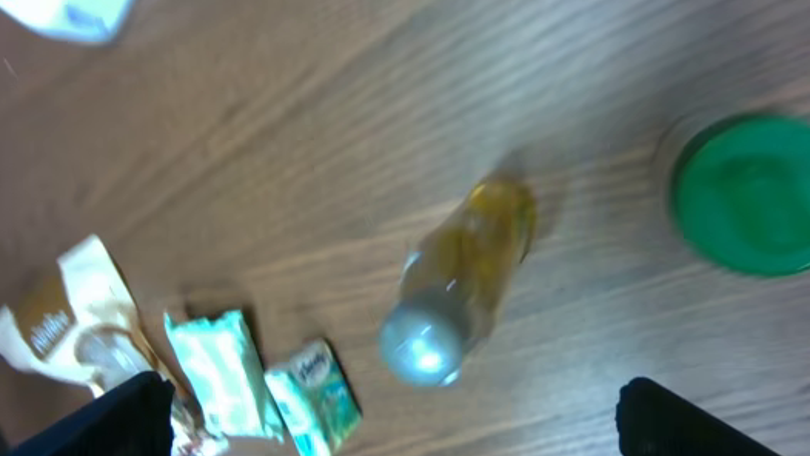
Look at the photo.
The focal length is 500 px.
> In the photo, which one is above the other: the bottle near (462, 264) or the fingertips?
The bottle near (462, 264) appears above the fingertips in the photo.
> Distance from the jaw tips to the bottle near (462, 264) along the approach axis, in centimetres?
It's 10.6 cm.
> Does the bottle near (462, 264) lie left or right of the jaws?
From what I can see, right.
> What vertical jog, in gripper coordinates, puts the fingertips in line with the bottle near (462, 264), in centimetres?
Shift 3.1 cm down.
